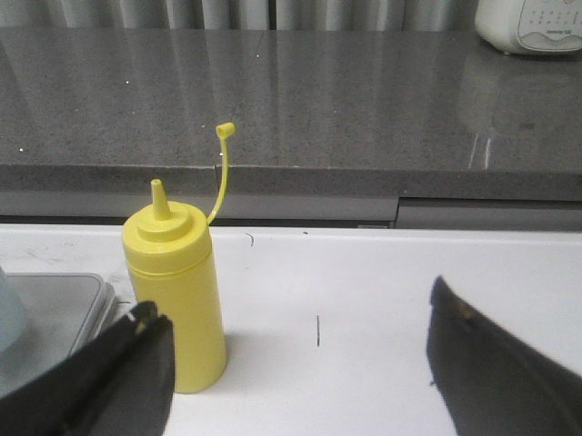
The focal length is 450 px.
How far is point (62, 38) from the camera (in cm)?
98.1
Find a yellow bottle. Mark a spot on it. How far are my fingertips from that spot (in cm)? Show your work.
Where the fingertips would meet: pixel (299, 330), depth ≈ 11.7 cm
Yellow bottle: pixel (166, 236), depth ≈ 30.4 cm
Forward = object depth − fingertip depth = 30.4 − 11.7 = 18.7 cm
Right of the fingertips ≈ -8.5 cm
Down from the fingertips ≈ -1.2 cm
Total distance = √(forward² + right² + down²) = √(18.7² + (-8.5)² + (-1.2)²) = 20.6 cm
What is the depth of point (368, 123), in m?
0.621
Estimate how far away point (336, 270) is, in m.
0.518
